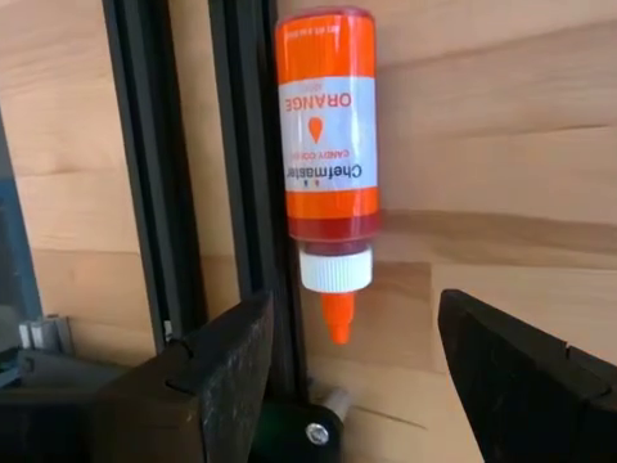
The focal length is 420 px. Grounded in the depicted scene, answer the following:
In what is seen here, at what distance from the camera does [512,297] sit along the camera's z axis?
0.538 ft

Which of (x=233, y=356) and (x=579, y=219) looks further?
(x=579, y=219)

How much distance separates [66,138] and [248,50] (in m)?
0.138

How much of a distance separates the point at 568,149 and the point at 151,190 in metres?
0.182

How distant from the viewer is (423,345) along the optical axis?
0.182 m

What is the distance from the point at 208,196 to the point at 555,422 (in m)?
0.184

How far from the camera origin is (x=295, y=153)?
160mm

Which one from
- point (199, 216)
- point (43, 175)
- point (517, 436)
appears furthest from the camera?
point (43, 175)

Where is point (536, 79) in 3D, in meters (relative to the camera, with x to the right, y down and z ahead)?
(0.081, -0.054, 0.147)

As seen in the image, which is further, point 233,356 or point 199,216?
point 199,216

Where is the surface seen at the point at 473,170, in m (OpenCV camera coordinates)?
(0.064, -0.024, 0.162)

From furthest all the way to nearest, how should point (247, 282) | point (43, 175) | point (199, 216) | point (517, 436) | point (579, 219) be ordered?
point (43, 175)
point (199, 216)
point (247, 282)
point (579, 219)
point (517, 436)

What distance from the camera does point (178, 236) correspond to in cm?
21.5

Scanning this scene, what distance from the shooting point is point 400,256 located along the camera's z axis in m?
0.179

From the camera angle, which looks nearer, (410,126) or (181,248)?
(410,126)

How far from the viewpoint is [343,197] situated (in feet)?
0.517

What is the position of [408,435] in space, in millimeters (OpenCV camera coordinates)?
(47, 96, 193)

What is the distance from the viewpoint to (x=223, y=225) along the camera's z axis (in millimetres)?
214

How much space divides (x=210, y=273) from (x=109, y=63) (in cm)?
12.2

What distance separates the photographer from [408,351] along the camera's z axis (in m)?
0.186

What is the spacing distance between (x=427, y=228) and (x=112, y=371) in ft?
0.658

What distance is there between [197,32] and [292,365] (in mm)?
166

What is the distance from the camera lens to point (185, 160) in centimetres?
21.5
